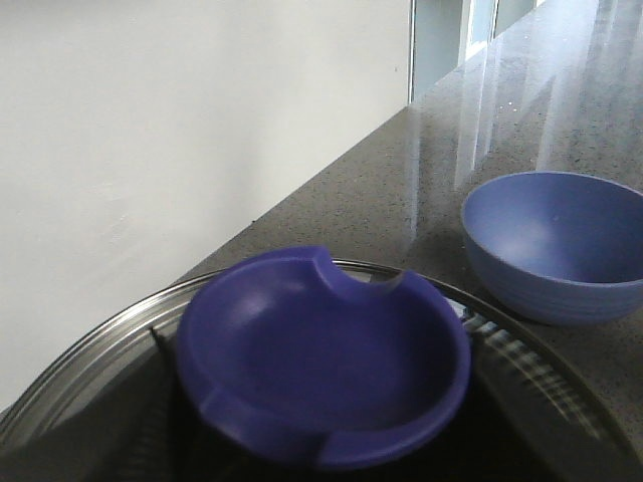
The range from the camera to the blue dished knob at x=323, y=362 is 10.5 centimeters.
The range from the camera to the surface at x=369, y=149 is 63.2 centimeters.
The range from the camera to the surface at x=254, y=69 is 45.4 centimeters.
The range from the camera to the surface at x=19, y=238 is 32.5 centimeters.
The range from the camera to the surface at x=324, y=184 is 56.5 centimeters.
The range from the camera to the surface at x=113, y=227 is 38.0 centimeters.
